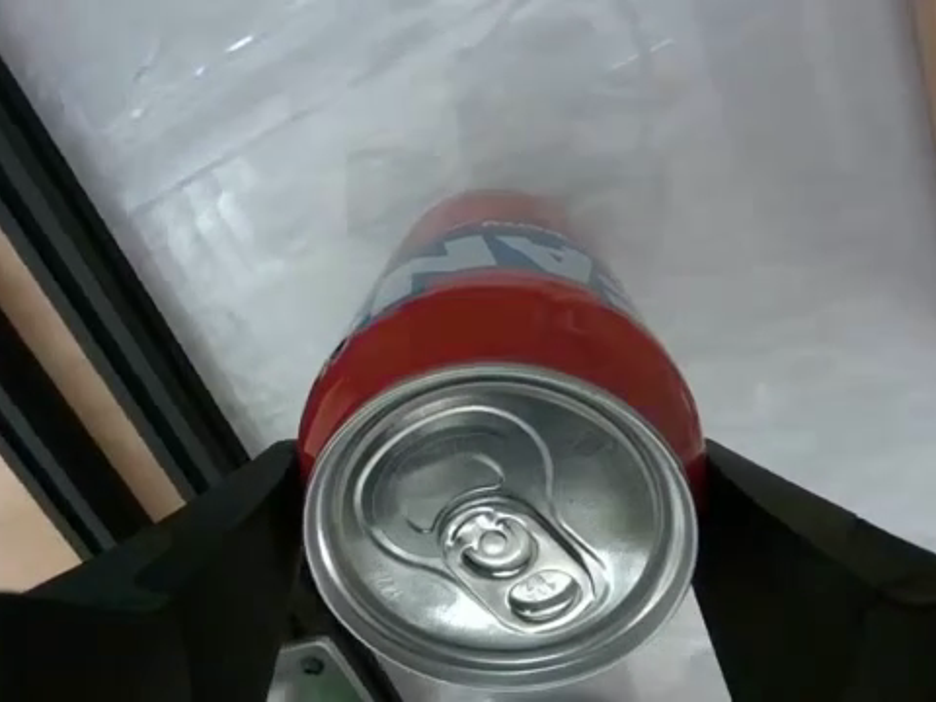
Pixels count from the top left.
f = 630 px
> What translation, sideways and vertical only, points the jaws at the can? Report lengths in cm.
Jog 0.1 centimeters right and 1.7 centimeters up.
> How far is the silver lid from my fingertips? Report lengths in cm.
About 2.6 centimeters.
